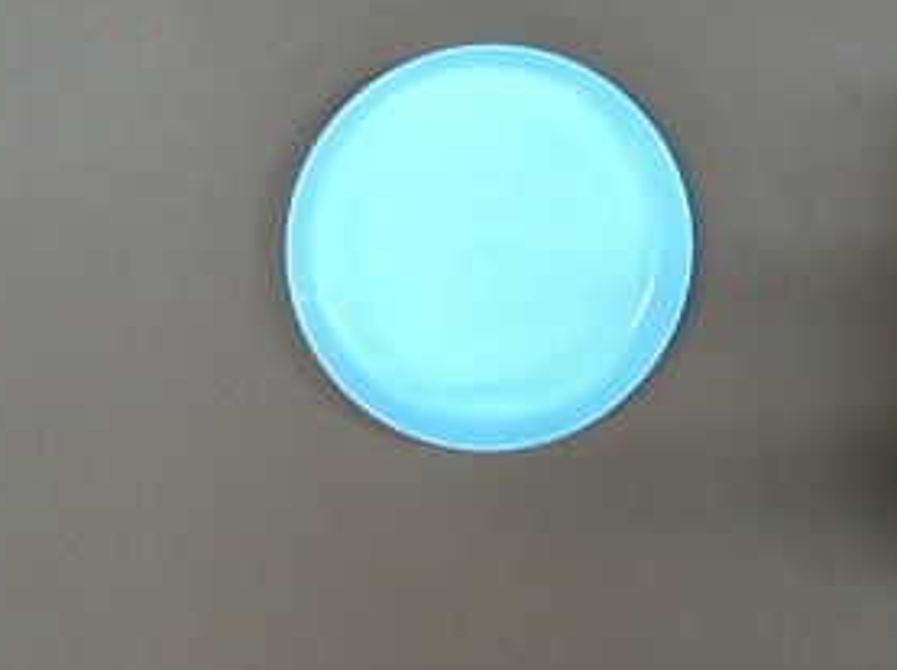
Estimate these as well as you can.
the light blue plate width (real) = 185 mm
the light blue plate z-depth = 587 mm
